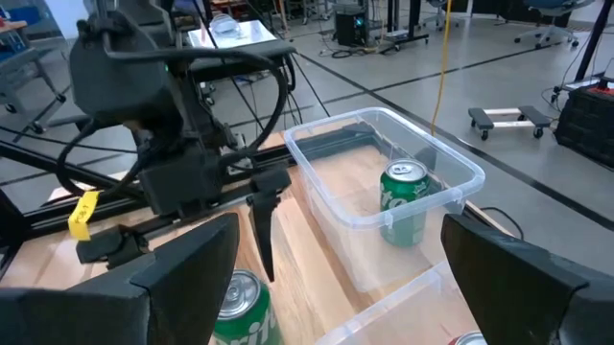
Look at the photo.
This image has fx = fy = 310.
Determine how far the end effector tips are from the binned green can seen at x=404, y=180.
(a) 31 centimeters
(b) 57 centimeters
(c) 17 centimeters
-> (a)
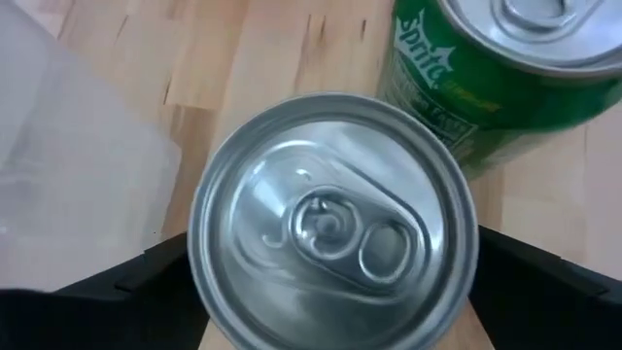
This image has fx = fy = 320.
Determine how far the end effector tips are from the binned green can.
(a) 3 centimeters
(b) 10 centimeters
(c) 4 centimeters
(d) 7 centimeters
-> (d)
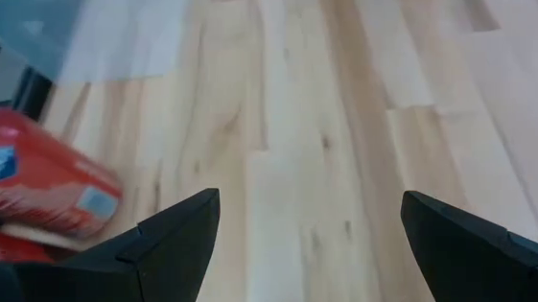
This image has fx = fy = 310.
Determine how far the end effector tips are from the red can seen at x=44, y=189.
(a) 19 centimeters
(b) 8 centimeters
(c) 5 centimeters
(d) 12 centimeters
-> (a)
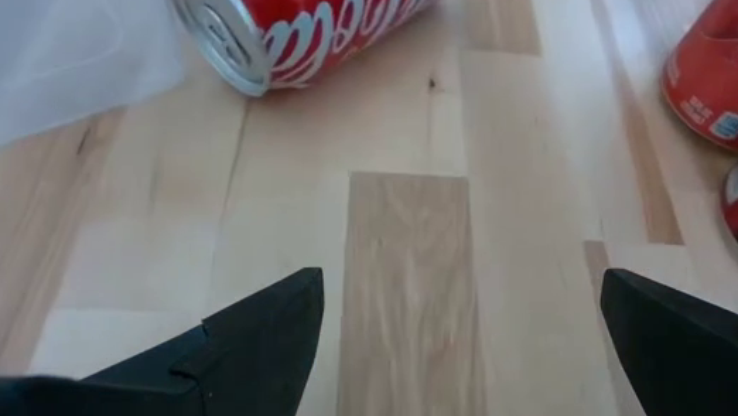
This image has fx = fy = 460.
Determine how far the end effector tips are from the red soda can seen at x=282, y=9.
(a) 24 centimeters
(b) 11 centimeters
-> (b)
